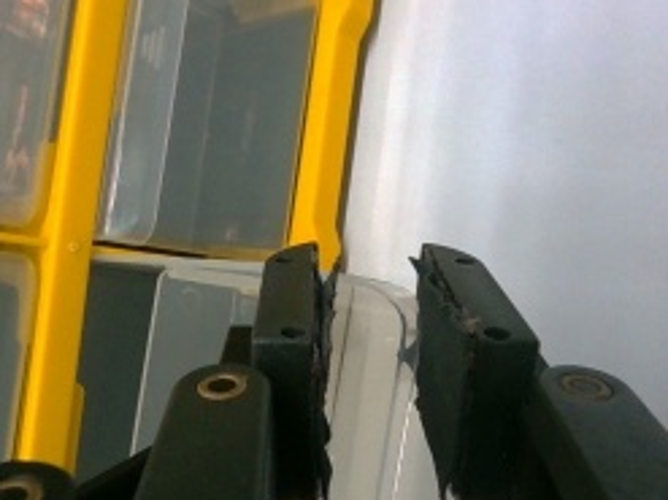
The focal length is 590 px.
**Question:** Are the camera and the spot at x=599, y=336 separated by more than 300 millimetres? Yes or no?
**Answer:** no

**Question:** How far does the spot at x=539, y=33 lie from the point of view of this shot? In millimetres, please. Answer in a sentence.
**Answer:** The distance from the camera to the spot at x=539, y=33 is 202 millimetres.

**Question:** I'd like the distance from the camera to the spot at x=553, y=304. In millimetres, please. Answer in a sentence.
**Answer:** The distance from the camera to the spot at x=553, y=304 is 186 millimetres.

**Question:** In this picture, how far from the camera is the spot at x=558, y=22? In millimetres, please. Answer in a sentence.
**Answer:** Relative to the camera, the spot at x=558, y=22 sits at a depth of 198 millimetres.

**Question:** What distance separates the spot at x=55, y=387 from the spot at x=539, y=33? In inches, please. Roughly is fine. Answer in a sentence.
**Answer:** The spot at x=55, y=387 and the spot at x=539, y=33 are 7 inches apart.

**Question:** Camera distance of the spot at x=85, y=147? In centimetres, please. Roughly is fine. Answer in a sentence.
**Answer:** Measured from the camera, the spot at x=85, y=147 is 16 centimetres away.

